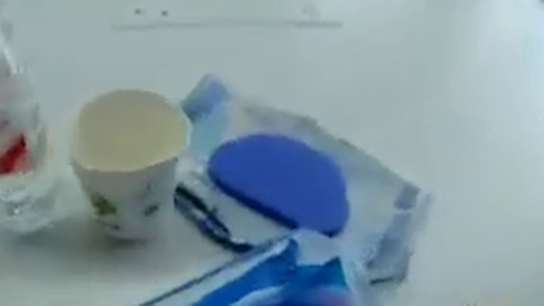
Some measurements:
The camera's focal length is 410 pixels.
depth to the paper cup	224 millimetres
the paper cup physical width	58 millimetres
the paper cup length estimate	88 millimetres
